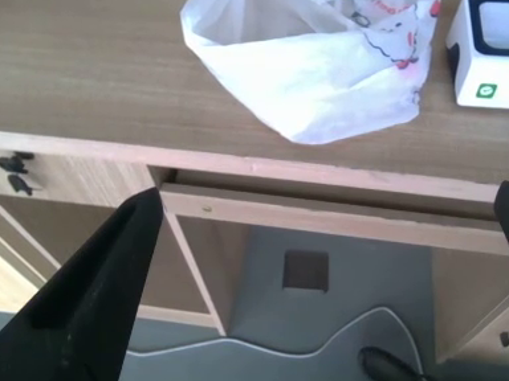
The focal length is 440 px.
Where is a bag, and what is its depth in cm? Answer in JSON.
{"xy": [308, 40], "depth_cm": 37.0}
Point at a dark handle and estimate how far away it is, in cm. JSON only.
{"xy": [508, 340], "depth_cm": 77.6}
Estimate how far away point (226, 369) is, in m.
1.008
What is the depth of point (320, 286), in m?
1.107
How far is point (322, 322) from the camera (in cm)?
106.4
